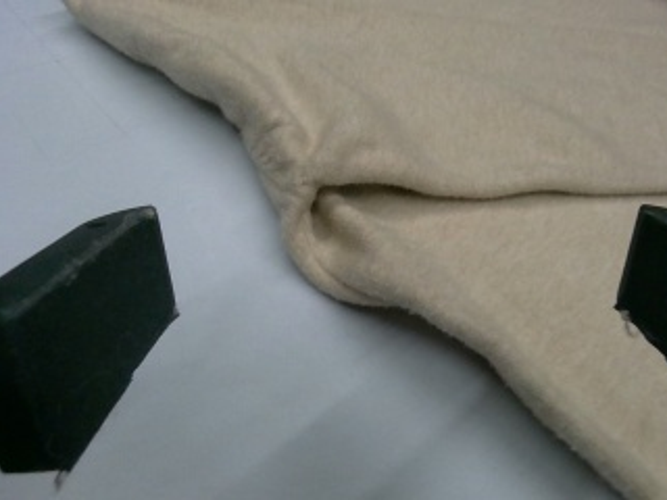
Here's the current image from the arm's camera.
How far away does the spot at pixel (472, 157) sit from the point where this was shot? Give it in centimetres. about 19.8 centimetres
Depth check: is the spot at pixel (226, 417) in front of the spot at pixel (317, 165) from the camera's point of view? yes
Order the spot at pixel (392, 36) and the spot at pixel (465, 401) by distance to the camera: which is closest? the spot at pixel (465, 401)
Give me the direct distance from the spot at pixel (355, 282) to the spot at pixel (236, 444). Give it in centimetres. about 6.0 centimetres
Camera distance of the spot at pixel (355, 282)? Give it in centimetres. about 15.2 centimetres
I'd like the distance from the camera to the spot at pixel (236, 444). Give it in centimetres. about 13.0 centimetres
